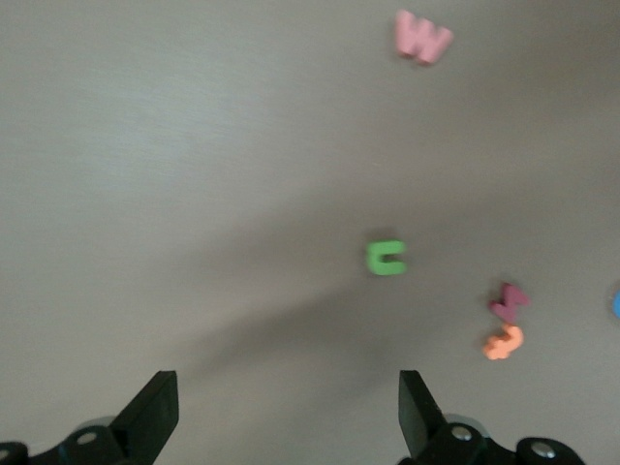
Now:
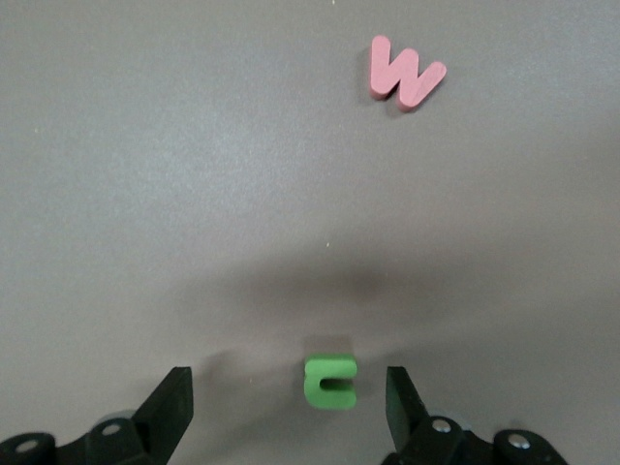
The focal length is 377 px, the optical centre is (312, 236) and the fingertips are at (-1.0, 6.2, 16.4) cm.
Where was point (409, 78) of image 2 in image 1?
[427, 42]
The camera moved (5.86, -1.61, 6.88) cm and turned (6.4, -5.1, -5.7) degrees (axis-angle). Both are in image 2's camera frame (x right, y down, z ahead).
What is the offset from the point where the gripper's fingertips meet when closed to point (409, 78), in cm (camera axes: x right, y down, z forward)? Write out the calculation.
Same point in image 1: (427, 42)
Lens distortion: small
With the camera's turn undone = (427, 42) rotated by (-6.4, 5.1, 5.7) degrees = (475, 101)
Parallax in x = 475 - 409 = 66 px
Pixels from centre = 475 - 312 = 163 px
Depth = (focal length · move right - pixels from centre · move ahead) / parallax = (377 · 5.86 - 163 · 6.88) / 66 = (2209.22 - 1121.44) / 66 = 1087.78 / 66 = 16.5 cm
Right of the camera = (x - centre x) · depth / focal length = (409 - 312) · 16.5 / 377 = 4.2 cm
Down from the camera = (y - centre y) · depth / focal length = (78 - 236) · 16.5 / 377 = -6.9 cm
From the fingertips = (right, down, depth) - fingertips = (4.2, -6.9, 16.5) - (-1.0, 6.2, 16.4) = (5.2, -13.1, 0.1) cm
Between the fingers? no
